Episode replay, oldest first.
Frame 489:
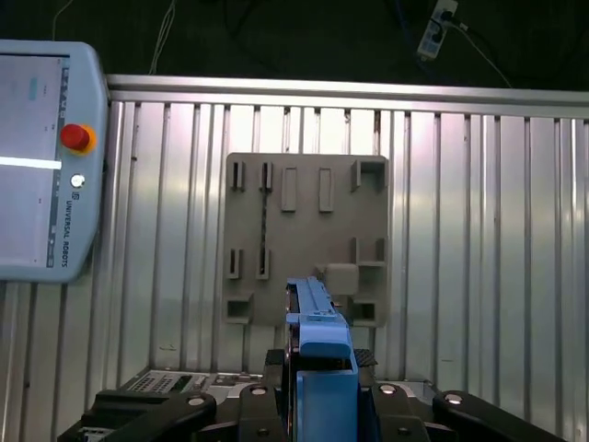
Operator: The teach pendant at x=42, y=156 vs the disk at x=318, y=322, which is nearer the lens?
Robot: I'd say the disk.
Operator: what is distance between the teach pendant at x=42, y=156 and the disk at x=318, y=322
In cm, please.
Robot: About 45.2 centimetres apart.
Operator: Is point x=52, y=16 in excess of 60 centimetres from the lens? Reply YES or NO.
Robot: YES
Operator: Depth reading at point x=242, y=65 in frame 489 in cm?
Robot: It's 134.4 centimetres away.
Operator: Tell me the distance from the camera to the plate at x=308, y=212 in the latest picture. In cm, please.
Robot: I'd say 46.3 centimetres.
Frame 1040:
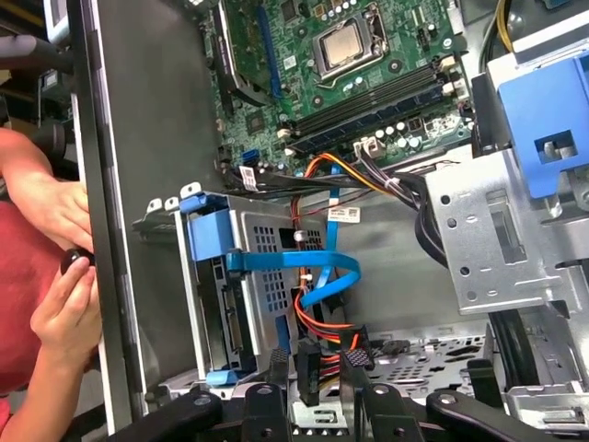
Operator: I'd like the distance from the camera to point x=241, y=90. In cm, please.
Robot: I'd estimate 31.7 centimetres.
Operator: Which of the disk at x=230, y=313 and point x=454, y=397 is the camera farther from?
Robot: The disk at x=230, y=313 is farther.
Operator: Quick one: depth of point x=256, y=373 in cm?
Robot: Around 21.4 centimetres.
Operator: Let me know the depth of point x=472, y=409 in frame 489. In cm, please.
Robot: 10.4 centimetres.
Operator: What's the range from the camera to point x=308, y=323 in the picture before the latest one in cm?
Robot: 14.3 centimetres.
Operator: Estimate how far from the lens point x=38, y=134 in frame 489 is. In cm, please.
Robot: Roughly 44.3 centimetres.
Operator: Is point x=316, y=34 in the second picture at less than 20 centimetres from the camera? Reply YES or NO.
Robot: NO
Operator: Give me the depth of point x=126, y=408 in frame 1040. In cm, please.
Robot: Estimated at 22.8 centimetres.
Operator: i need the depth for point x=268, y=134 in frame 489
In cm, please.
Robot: It's about 48.1 centimetres away.
